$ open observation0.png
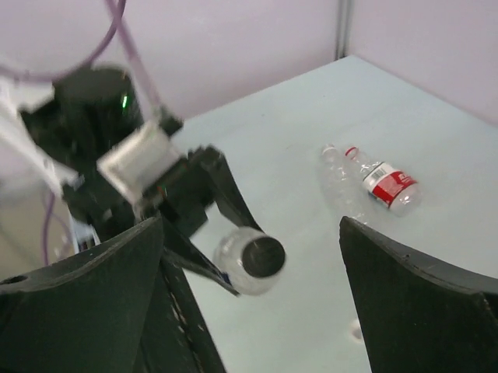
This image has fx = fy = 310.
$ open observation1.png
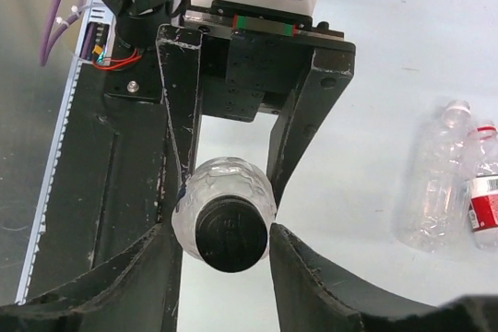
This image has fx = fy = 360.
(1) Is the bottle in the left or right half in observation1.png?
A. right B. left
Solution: A.
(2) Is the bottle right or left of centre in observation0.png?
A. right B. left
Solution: A.
